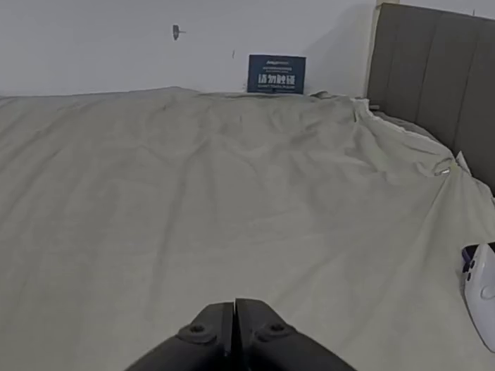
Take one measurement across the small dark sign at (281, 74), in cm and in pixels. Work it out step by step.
Actual size ~ 17.5 cm
Endpoints: (248, 73), (304, 75)
Size in the image = sqrt((304 - 248)**2 + (75 - 73)**2) = 56 px
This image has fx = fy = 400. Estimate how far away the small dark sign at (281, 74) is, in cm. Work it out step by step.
Depth = focal length * actual size / size in the image = 400 * 17.5 / 56 = 125.0 cm
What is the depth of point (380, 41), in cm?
106.5
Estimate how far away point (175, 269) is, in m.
0.442
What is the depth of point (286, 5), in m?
1.152
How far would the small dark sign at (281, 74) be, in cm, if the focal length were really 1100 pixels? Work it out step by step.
Depth = focal length * actual size / size in the image = 1100 * 17.5 / 56 = 343.8 cm
